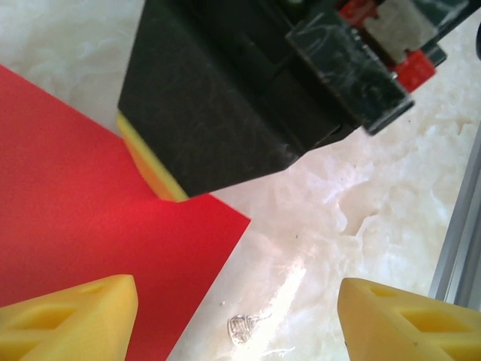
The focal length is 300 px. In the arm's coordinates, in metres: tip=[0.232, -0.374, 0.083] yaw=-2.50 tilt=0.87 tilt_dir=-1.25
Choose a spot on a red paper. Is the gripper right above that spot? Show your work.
Red paper: pixel (83, 219)
Spot straight below the gripper: (199, 291)
Error right in the picture ≈ -0.057 m
Error up in the picture ≈ 0.031 m
Picture right, in the arm's axes = (cos(yaw), sin(yaw)) = (cos(-2.50), sin(-2.50)) = (-0.801, -0.598)
Picture up, in the arm's axes = (-sin(yaw), cos(yaw)) = (0.598, -0.801)
Move = error right * picture right + error up * picture up = -0.057 * (-0.801, -0.598) + 0.031 * (0.598, -0.801) = (0.064, 0.009) m
Goal = tip + move = (0.232, -0.374) + (0.064, 0.009) = (0.296, -0.365) m
Length of the move = sqrt(0.064^2 + 0.009^2) = 0.065 m
Lined up (within 0.02 m)? 0.065 >= 0.02, so no
